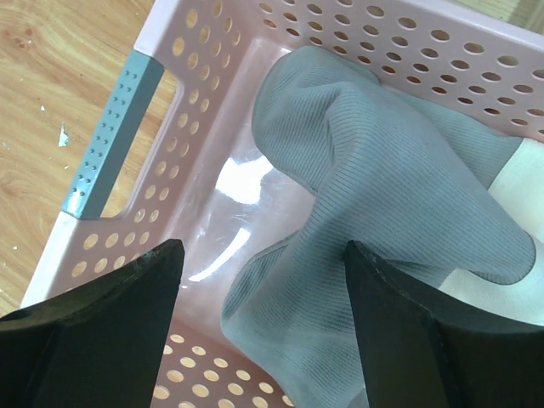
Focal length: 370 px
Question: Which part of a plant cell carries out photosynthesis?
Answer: The chloroplast

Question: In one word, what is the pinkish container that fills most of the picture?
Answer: Basket

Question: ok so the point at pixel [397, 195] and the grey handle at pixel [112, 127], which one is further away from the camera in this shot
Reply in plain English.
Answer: It would be the grey handle.

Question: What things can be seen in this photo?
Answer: Plastic basket, grey and white fabric, wooden surface, gripper fingers

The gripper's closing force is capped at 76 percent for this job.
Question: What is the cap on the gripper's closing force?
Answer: 76 percent

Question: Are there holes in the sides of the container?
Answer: Yes, its sides have rows of small holes.

